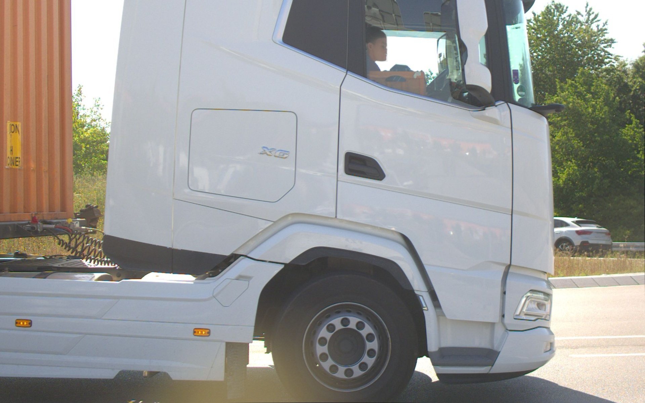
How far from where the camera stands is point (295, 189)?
7.60 metres

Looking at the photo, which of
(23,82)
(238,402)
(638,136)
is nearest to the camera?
(238,402)

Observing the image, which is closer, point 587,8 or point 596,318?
point 596,318

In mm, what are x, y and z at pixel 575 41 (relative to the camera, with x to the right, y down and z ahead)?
(16032, -9735, 72425)

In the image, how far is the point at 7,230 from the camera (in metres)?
8.58

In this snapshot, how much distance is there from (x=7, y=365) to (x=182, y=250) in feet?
4.64

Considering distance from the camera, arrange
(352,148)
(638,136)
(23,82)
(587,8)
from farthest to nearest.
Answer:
1. (587,8)
2. (638,136)
3. (23,82)
4. (352,148)

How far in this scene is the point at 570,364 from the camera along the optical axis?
33.6 ft

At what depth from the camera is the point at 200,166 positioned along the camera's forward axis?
7620mm

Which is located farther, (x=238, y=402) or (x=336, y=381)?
(x=238, y=402)

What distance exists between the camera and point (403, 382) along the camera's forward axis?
913 centimetres

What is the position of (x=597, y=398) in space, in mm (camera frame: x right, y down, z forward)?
(2067, 1488, 8584)

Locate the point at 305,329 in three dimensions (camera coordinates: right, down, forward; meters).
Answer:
(-0.10, 0.87, 7.59)

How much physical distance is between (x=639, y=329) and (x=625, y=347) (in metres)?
1.75

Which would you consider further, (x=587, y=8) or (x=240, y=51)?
(x=587, y=8)

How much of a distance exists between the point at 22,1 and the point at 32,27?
0.23m

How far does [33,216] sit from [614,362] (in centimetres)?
533

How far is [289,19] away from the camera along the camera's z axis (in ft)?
24.9

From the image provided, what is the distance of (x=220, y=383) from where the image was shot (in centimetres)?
918

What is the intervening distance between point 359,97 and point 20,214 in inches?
141

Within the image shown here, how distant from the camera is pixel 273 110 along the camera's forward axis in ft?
24.8

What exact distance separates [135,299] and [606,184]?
152 ft

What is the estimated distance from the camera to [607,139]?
182 ft
